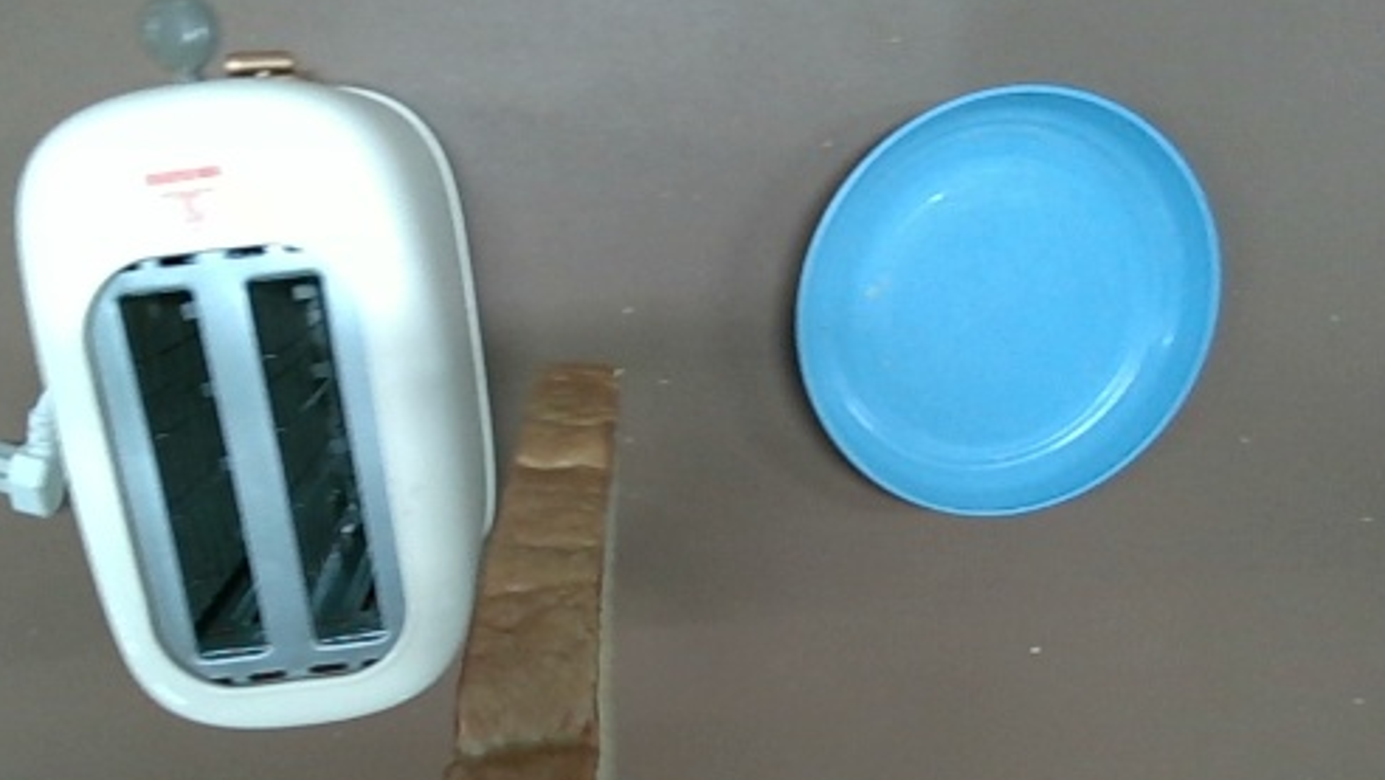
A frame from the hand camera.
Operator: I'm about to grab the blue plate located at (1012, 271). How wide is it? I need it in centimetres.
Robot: 19.7
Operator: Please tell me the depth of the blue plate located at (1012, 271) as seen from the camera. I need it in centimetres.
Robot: 51.2
